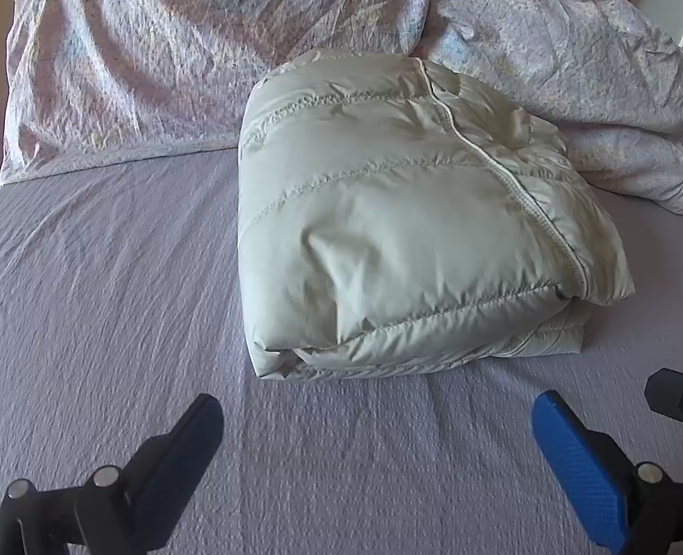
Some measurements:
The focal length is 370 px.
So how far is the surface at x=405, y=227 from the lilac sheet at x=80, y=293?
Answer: I get 27.2 centimetres.
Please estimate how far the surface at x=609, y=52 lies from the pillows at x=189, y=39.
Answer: That's roughly 54.6 centimetres.
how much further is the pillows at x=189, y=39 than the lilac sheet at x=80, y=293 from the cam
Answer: Around 5.8 centimetres, I think.
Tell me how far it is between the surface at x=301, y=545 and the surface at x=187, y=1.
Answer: Best guess: 49.5 centimetres.
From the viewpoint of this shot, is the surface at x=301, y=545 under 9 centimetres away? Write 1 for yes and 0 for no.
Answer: 0
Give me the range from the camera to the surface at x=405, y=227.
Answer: Close to 19.6 centimetres.
